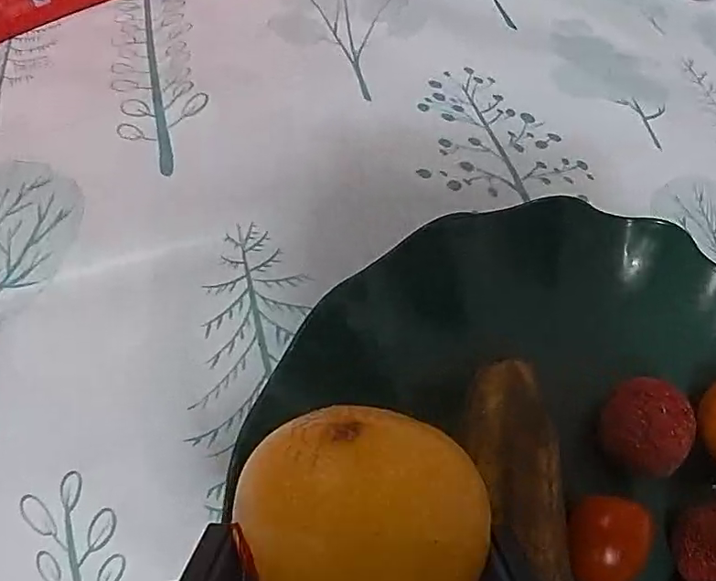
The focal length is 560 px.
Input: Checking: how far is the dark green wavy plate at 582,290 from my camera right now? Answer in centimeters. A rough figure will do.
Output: 19 centimeters
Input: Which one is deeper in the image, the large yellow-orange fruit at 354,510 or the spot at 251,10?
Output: the spot at 251,10
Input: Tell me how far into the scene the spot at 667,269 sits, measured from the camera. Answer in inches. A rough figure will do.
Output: 7 inches
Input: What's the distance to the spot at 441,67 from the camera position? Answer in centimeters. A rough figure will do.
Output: 25 centimeters
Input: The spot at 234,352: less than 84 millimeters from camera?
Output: no
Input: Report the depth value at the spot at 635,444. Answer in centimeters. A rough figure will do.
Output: 15 centimeters
